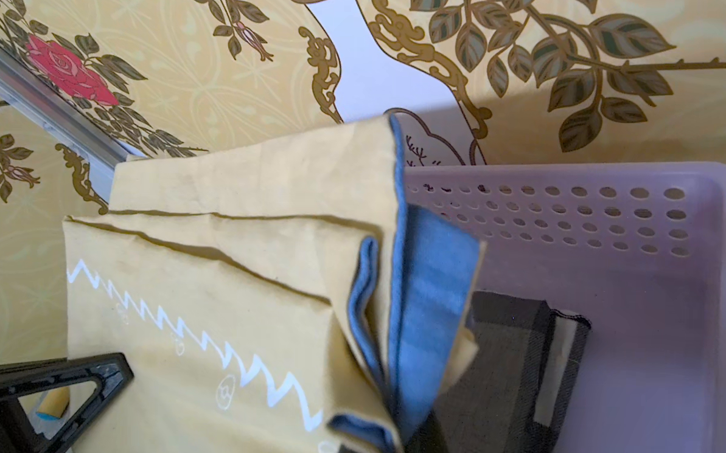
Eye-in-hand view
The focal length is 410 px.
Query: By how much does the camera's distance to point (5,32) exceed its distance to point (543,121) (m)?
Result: About 0.24 m.
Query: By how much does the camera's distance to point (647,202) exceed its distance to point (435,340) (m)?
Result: About 0.13 m.
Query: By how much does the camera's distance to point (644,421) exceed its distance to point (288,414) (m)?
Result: About 0.07 m.
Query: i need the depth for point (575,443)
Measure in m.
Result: 0.22 m from the camera.
